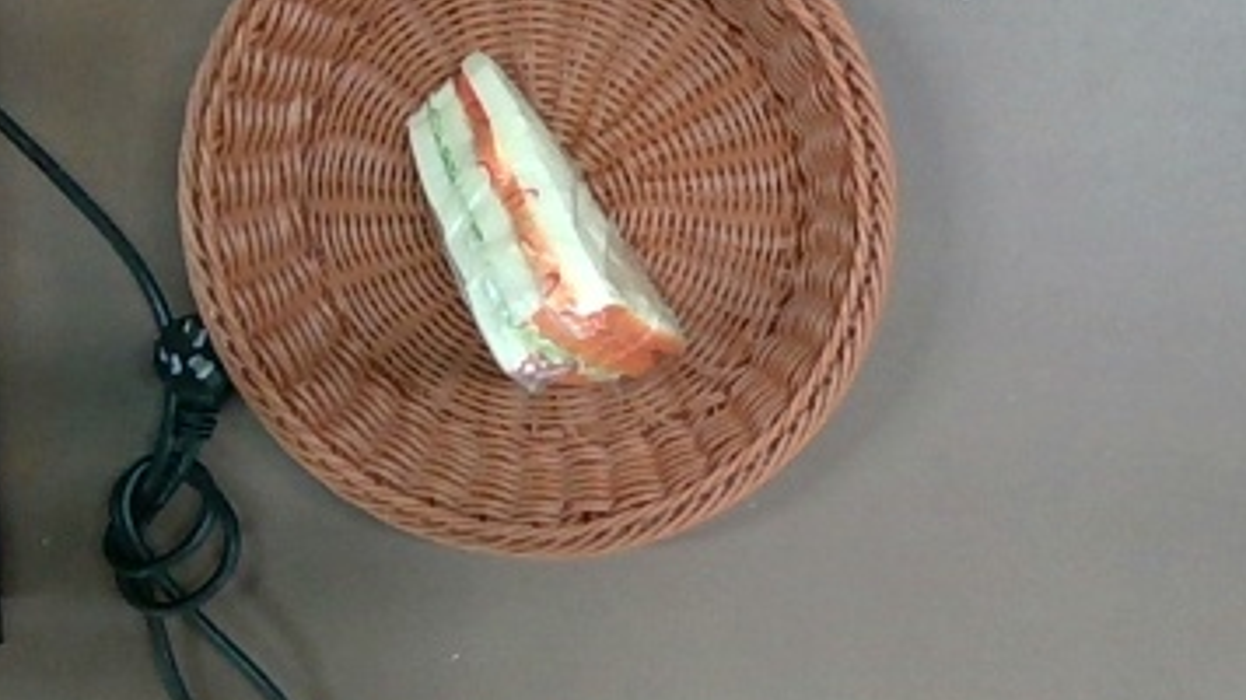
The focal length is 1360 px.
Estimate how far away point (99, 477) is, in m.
0.629
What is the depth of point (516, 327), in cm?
49.0
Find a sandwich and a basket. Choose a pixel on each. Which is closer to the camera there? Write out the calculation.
Sandwich: pixel (537, 225), depth: about 50.7 cm
Basket: pixel (771, 54), depth: about 57.1 cm
Depths: 50.7 < 57.1
Answer: sandwich
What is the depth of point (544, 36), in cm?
58.1
